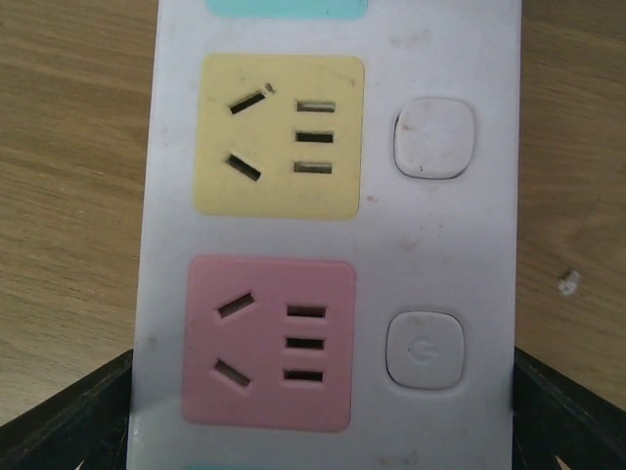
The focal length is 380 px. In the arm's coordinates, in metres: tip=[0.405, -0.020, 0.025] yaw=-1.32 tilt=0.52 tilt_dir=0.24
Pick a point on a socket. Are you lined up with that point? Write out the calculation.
Socket: at (281, 117)
Spot straight below the gripper: (316, 368)
Offset right in the picture ≈ -0.006 m
Offset up in the picture ≈ 0.055 m
Picture right, in the arm's axes = (cos(yaw), sin(yaw)) = (cos(-1.32), sin(-1.32)) = (0.248, -0.969)
Picture up, in the arm's axes = (-sin(yaw), cos(yaw)) = (0.969, 0.248)
Move = offset right × picture right + offset up × picture up = -0.006 × (0.248, -0.969) + 0.055 × (0.969, 0.248) = (0.052, 0.019) m
Goal = tip + move = (0.405, -0.020) + (0.052, 0.019) = (0.457, -0.001) m
Length of the move = √(0.052² + 0.019²) = 0.055 m
Lined up (within 0.02 m)? 0.055 ≥ 0.02, so no
